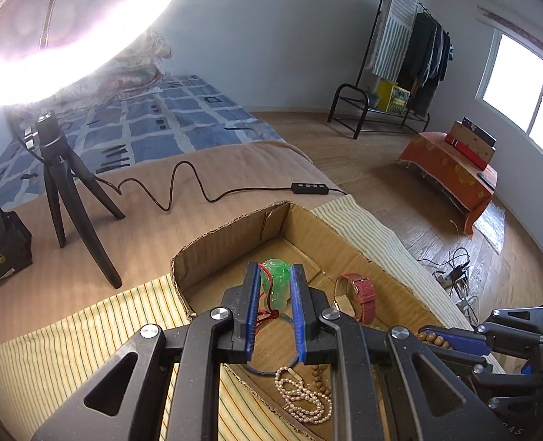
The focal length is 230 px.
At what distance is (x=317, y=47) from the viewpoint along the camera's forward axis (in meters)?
1.429

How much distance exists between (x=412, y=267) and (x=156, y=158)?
530 mm

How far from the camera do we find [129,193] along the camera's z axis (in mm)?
327

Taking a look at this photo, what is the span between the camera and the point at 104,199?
242 mm

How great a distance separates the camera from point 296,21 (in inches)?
46.66

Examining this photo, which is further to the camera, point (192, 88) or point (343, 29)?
point (343, 29)

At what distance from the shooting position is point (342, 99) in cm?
158.8

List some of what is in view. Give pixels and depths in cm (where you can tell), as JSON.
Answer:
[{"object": "pearl necklace", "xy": [304, 397]}, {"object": "brown blanket", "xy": [153, 163], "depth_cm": 39.3}, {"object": "green pendant", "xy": [278, 281], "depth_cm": 11.8}, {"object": "cardboard box", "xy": [232, 233], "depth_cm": 23.7}, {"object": "red cord", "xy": [270, 312]}, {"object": "black tripod", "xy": [68, 193]}]

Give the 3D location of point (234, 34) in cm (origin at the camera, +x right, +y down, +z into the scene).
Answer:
(-24.4, -120.2, 110.5)

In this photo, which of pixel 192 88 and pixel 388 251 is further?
pixel 192 88

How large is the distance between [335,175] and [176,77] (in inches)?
41.80

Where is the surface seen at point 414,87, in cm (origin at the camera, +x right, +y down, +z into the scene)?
(141.2, -129.4, 163.5)

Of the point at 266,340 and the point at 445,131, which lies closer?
the point at 266,340

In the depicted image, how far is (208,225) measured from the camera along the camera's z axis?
0.313 m

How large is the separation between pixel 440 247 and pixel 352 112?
1.661 m

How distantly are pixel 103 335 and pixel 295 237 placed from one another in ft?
0.858

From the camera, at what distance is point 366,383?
4.6cm

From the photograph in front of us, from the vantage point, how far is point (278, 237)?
304mm
